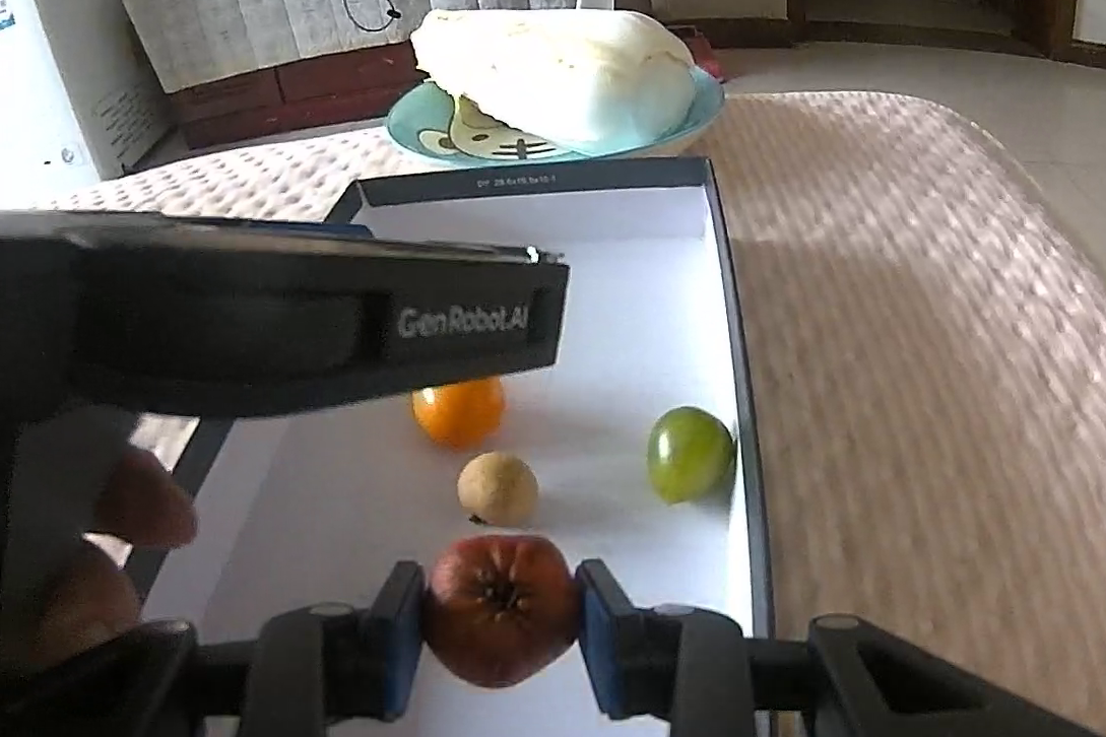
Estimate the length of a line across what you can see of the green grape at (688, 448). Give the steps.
Physical size ≈ 2.8 cm
Endpoints: (680, 407), (699, 496)
Apparent size = sqrt((699 - 680)^2 + (496 - 407)^2) = 91 px
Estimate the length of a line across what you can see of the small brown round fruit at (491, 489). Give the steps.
Physical size ≈ 2.4 cm
Endpoints: (457, 489), (537, 489)
Apparent size = 537 - 457 = 80 px
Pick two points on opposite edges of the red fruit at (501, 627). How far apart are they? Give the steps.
Physical size ≈ 2.7 cm
Endpoints: (501, 535), (501, 687)
Apparent size = 687 - 535 = 152 px
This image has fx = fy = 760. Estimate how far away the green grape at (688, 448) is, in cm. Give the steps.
Distance = focal length * physical size / apparent size = 760 * 2.8 / 91 = 23.4 cm
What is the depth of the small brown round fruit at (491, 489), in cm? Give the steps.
Distance = focal length * physical size / apparent size = 760 * 2.4 / 80 = 22.8 cm
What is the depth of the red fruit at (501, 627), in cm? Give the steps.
Distance = focal length * physical size / apparent size = 760 * 2.7 / 152 = 13.5 cm
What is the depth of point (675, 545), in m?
0.222
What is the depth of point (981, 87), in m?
1.680
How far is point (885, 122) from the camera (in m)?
0.426
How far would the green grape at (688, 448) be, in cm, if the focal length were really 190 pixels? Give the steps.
Distance = focal length * physical size / apparent size = 190 * 2.8 / 91 = 5.8 cm
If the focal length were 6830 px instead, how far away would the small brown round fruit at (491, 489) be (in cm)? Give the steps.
Distance = focal length * physical size / apparent size = 6830 * 2.4 / 80 = 204.9 cm
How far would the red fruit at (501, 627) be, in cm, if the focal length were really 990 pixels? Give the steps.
Distance = focal length * physical size / apparent size = 990 * 2.7 / 152 = 17.6 cm
